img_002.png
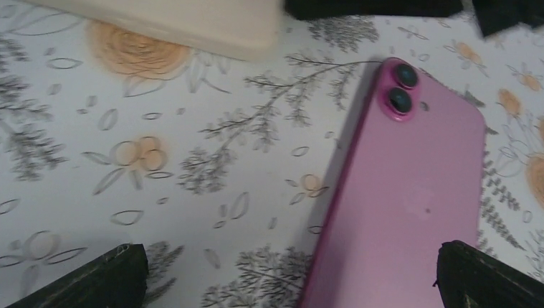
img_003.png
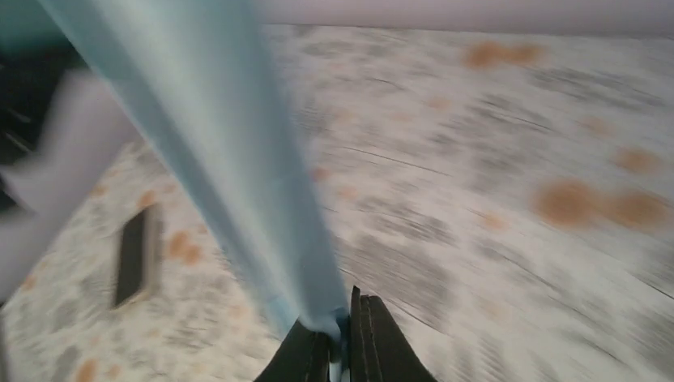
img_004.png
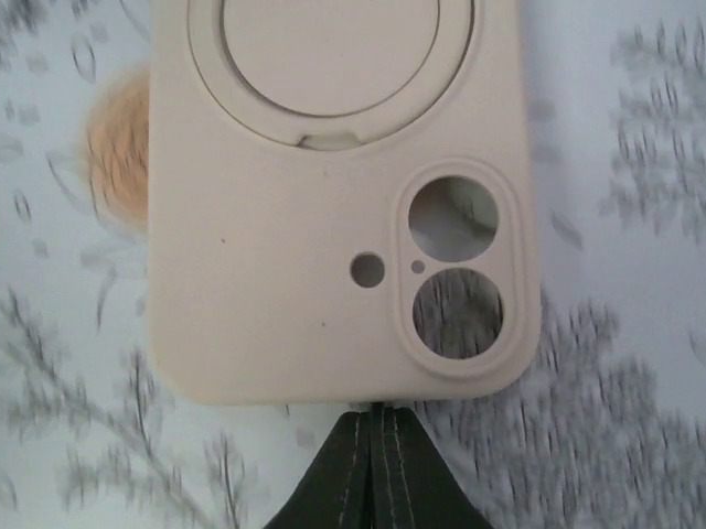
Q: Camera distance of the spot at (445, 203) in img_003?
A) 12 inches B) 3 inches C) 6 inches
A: A) 12 inches
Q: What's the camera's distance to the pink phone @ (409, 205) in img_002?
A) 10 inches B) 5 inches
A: B) 5 inches
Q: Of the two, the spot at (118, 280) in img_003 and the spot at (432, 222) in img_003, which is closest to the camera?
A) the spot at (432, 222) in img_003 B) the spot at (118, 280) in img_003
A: A) the spot at (432, 222) in img_003
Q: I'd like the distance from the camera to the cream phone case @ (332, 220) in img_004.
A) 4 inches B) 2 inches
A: A) 4 inches
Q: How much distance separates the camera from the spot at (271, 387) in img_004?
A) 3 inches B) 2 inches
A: A) 3 inches
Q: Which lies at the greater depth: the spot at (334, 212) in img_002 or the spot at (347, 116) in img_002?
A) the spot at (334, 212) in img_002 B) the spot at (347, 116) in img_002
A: B) the spot at (347, 116) in img_002
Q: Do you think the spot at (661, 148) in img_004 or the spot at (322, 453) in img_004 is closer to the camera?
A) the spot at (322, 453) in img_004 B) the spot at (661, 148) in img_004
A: A) the spot at (322, 453) in img_004
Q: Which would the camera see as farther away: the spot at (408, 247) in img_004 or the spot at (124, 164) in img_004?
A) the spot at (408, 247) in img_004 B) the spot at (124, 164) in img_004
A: B) the spot at (124, 164) in img_004
